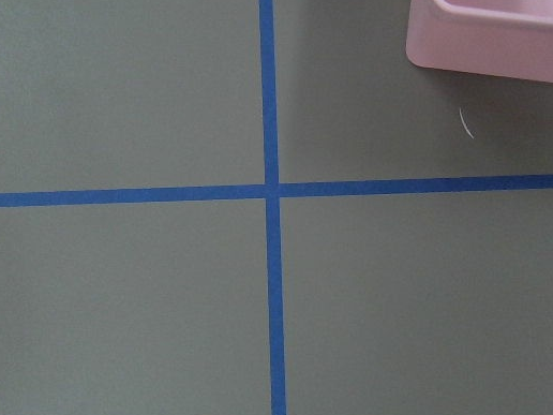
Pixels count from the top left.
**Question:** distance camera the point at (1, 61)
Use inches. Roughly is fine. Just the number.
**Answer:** 14

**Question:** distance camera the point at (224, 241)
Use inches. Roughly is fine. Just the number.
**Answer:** 14

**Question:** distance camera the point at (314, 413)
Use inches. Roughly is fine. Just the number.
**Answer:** 13

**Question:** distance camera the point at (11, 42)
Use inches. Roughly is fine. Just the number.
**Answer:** 14

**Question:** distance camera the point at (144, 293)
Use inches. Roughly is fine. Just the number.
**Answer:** 14

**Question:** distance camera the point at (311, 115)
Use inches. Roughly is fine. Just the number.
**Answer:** 14

